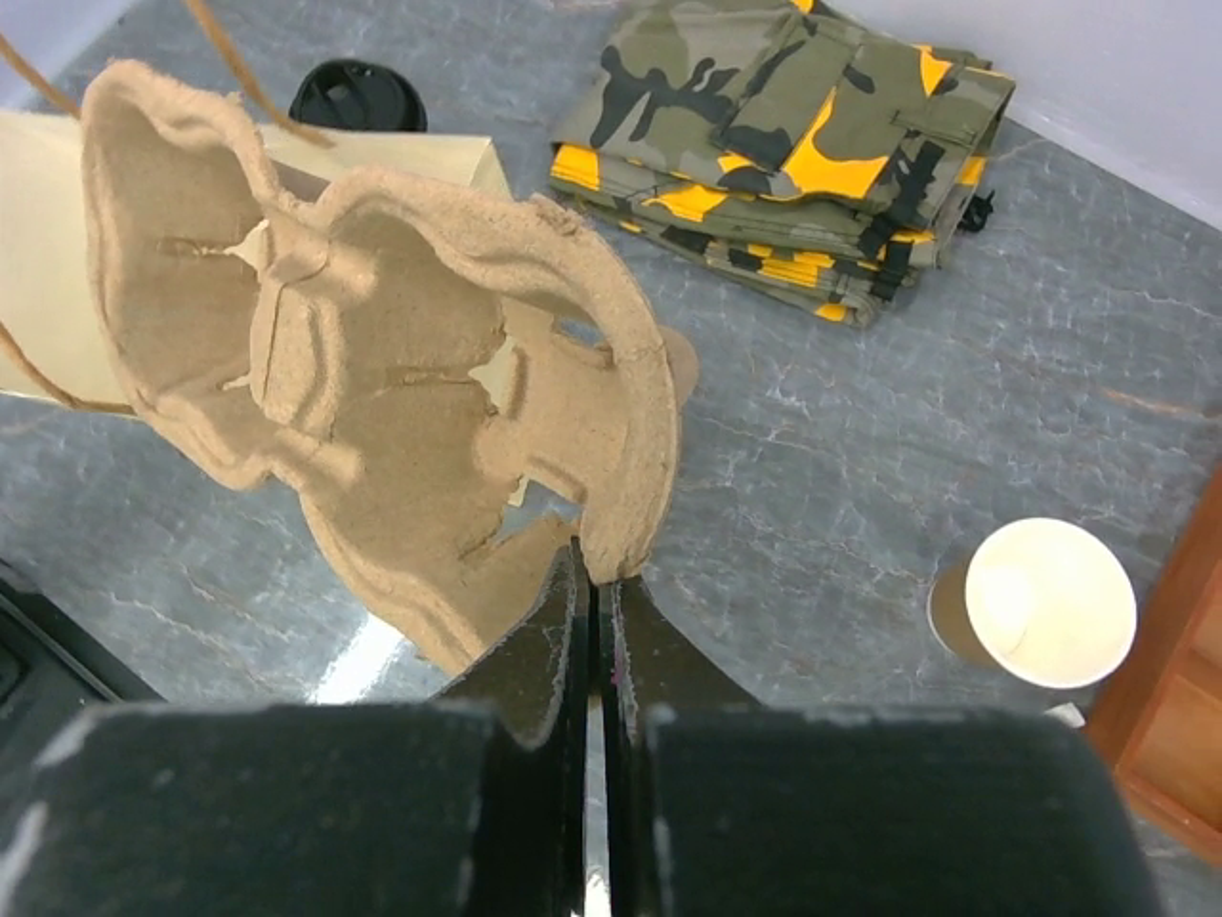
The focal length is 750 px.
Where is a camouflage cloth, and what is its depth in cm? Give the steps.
Pixel: (795, 148)
Edge pixels: (599, 59), (962, 212)
Size in the image = sqrt((962 - 599)^2 + (212 - 59)^2) = 394 px
Physical size: about 28.3 cm
Distance = focal length * physical size / size in the image = 750 * 28.3 / 394 = 53.9 cm
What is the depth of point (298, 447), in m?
0.186
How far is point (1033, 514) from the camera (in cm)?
49.8
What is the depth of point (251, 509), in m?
0.507
